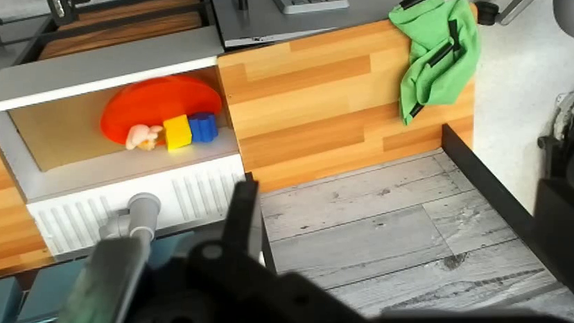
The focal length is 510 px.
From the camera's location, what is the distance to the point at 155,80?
2.568ft

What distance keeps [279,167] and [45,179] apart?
371mm

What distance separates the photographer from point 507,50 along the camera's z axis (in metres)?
1.428

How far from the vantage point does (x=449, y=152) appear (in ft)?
2.863

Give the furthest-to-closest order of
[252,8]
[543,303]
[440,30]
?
[252,8]
[440,30]
[543,303]

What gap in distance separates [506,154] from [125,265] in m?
1.692

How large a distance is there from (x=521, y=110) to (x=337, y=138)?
96.9cm

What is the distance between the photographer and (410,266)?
27.25 inches

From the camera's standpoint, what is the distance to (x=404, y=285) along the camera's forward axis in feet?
2.190

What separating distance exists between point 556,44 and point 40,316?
1443 millimetres

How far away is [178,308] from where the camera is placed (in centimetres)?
11.3

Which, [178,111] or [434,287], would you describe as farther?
[178,111]

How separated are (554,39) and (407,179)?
35.72 inches

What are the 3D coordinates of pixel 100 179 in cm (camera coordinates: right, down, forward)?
(-29.1, 2.8, 81.7)

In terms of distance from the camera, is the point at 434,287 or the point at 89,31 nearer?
the point at 434,287

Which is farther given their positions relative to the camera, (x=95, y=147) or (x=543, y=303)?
(x=95, y=147)

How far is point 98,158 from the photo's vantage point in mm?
857

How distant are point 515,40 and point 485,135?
30.9 centimetres

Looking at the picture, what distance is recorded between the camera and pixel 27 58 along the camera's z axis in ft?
2.884

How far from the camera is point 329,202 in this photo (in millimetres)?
830

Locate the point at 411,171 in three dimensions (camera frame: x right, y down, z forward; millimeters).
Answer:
(213, 17, 862)

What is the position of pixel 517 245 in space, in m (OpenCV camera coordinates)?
(0.317, 0.116, 0.688)

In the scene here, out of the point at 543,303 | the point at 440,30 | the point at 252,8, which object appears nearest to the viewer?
the point at 543,303
